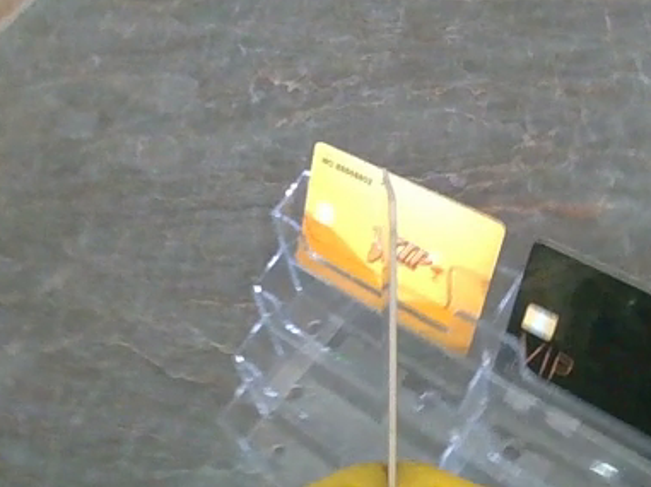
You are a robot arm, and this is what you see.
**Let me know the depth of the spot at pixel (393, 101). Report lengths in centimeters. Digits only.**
42.1

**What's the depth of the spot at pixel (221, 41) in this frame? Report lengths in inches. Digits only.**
19.8

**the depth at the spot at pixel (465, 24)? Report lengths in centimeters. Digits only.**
44.2

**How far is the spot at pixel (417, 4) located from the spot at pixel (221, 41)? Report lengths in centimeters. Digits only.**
14.7

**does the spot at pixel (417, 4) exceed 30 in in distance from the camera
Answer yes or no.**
no

